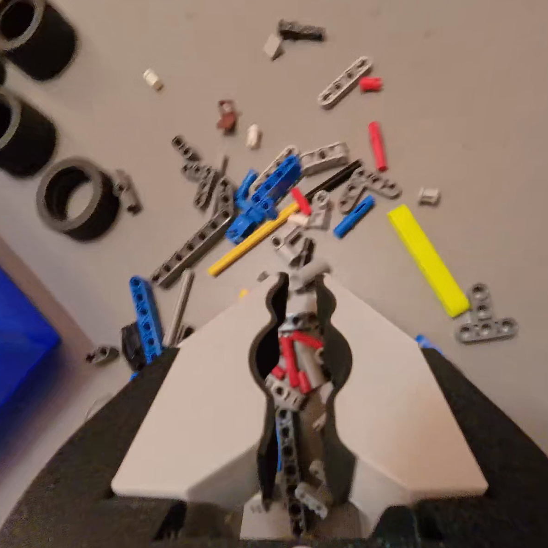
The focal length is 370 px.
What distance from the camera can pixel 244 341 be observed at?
98mm

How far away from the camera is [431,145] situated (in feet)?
0.584

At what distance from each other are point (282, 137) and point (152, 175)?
0.075m

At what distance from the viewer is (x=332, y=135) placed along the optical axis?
0.637 feet

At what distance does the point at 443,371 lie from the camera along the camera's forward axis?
0.275ft

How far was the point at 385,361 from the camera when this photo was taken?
0.290 feet

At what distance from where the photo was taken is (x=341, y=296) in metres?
0.117

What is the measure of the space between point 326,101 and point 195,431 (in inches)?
6.83

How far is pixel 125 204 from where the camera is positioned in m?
0.211

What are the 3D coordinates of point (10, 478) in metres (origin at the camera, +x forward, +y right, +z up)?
(0.200, -0.141, -0.111)

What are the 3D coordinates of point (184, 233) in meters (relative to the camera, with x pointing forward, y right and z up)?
(0.206, -0.046, 0.020)

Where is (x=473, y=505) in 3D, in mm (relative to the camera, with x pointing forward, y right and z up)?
(55, 33, -39)

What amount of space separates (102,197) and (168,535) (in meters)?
0.187

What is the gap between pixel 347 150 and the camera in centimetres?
19.0

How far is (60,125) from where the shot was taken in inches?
9.73
